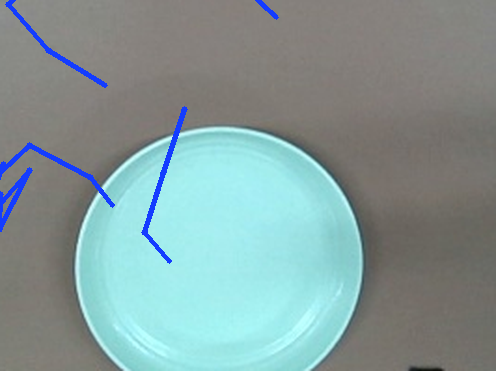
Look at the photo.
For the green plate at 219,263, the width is twenty centimetres.
